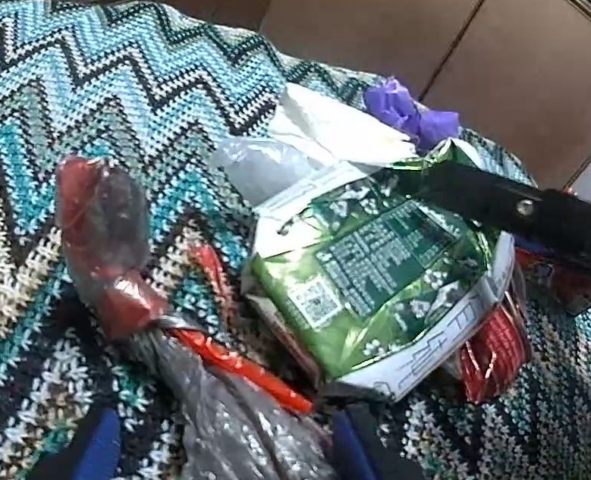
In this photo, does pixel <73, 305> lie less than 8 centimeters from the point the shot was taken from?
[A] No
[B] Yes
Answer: A
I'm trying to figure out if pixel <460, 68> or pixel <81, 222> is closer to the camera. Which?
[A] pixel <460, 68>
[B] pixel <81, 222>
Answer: B
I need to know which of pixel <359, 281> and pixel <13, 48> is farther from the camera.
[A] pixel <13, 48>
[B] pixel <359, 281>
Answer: A
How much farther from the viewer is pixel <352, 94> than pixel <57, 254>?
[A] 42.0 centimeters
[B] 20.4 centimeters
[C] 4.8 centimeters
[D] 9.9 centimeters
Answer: B
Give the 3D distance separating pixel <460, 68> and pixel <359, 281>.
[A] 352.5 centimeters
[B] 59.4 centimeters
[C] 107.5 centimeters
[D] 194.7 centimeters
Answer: C
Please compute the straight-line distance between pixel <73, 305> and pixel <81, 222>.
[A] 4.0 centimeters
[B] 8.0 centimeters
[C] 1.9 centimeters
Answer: A
